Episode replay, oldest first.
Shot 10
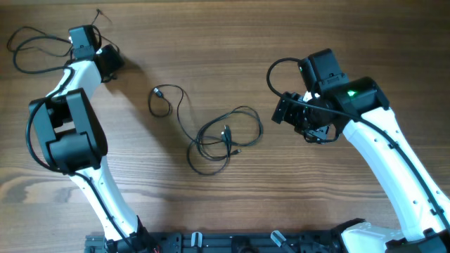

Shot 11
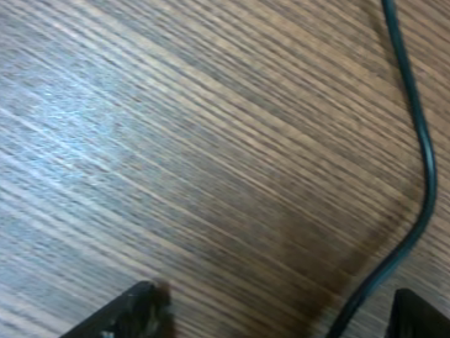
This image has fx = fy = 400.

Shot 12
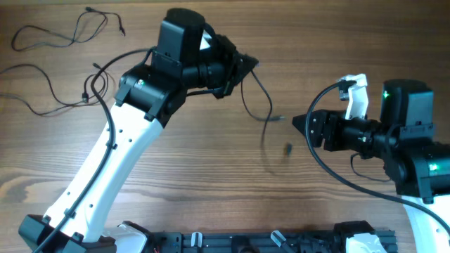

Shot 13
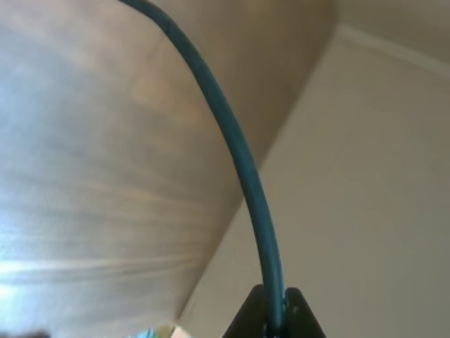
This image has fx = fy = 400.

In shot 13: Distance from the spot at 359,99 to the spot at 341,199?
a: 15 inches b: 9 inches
b
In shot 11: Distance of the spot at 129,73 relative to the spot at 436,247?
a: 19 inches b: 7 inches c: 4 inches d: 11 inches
c
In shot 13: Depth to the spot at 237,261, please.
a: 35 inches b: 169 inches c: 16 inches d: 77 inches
a
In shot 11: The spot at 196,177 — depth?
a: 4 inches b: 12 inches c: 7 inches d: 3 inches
a
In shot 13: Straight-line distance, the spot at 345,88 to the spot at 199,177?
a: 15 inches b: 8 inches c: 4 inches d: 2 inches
a
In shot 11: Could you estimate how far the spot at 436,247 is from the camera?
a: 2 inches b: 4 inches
b
